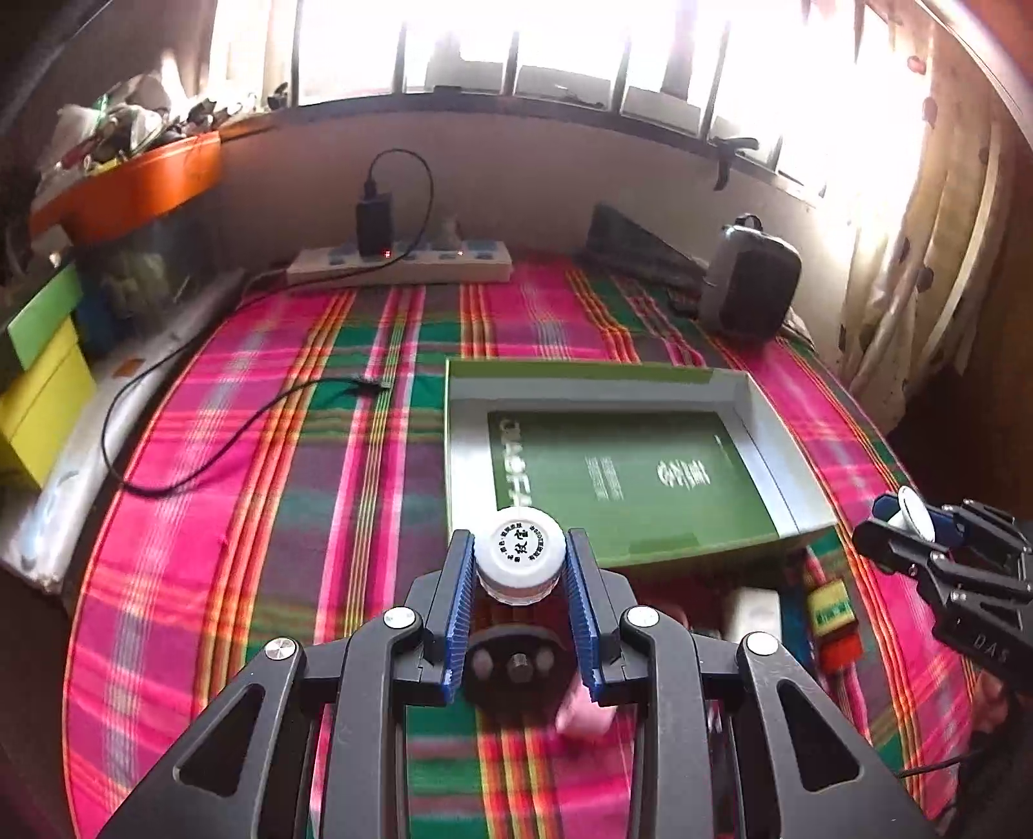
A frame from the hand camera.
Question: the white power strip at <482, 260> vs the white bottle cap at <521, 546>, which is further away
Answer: The white power strip

